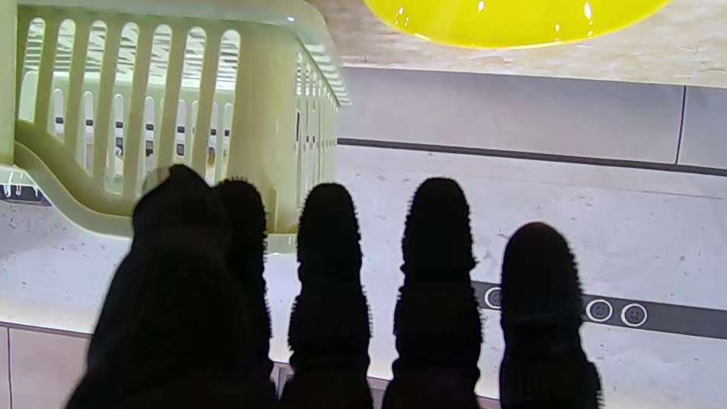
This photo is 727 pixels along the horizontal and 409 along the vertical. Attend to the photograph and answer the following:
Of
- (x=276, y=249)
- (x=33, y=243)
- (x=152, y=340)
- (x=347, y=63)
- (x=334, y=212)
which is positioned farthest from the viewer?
(x=33, y=243)

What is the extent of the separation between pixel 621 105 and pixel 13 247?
86.5 cm

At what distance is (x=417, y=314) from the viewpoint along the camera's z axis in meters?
0.099

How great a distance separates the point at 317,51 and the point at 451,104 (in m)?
0.286

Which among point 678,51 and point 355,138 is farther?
point 355,138

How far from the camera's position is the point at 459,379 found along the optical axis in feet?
0.301

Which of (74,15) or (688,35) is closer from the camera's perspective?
(74,15)

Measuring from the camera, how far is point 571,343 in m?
0.093

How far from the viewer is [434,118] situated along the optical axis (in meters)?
0.534

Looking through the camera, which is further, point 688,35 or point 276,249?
point 688,35

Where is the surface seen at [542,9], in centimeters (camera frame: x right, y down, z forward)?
(10.0, -10.8, 24.6)

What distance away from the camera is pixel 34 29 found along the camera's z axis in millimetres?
255

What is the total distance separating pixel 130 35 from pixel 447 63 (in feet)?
1.015

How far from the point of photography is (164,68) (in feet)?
0.811

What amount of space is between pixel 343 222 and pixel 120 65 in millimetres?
211

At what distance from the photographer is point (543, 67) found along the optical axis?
0.439 meters

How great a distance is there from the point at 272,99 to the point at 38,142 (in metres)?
0.139

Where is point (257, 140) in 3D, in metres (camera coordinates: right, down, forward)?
(-0.061, -0.036, 0.245)

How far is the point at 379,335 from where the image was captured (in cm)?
56.3

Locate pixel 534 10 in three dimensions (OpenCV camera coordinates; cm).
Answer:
(9.7, -10.9, 24.8)

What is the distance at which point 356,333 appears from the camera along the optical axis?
3.95 inches

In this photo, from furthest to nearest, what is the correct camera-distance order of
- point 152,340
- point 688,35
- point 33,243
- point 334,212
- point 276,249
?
point 33,243, point 688,35, point 276,249, point 334,212, point 152,340

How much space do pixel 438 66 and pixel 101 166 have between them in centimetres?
34.5
